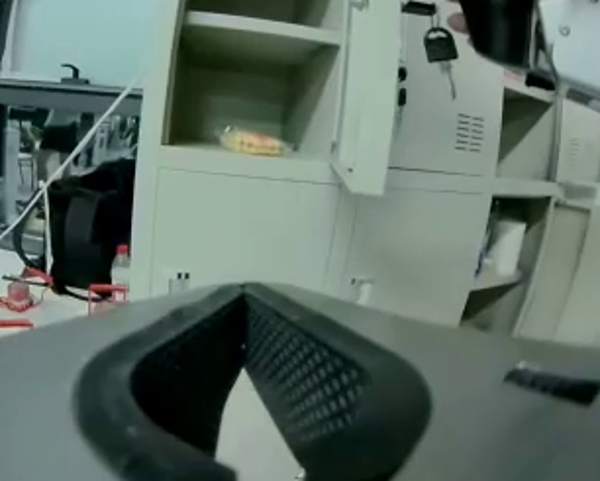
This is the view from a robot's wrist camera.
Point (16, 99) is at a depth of 0.727 m.
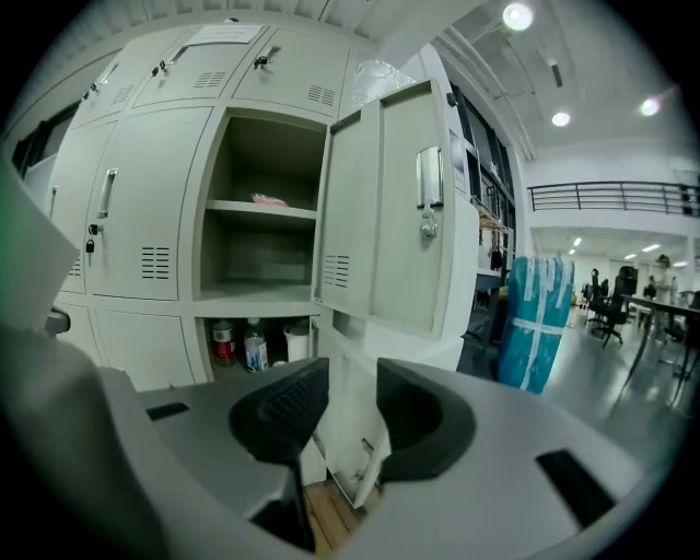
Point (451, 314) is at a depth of 0.502 m.
